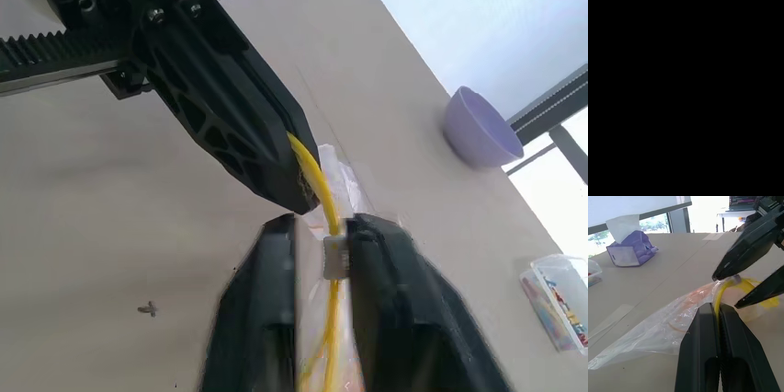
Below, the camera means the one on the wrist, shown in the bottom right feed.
Question: So how far away from us is point x=755, y=310 in this picture?
Answer: ~211 millimetres

Question: Point x=670, y=226 or point x=701, y=251: which one is farther away from the camera?
Answer: point x=670, y=226

Question: I want to know how far point x=746, y=296 is from point x=703, y=318.
Answer: ~59 millimetres

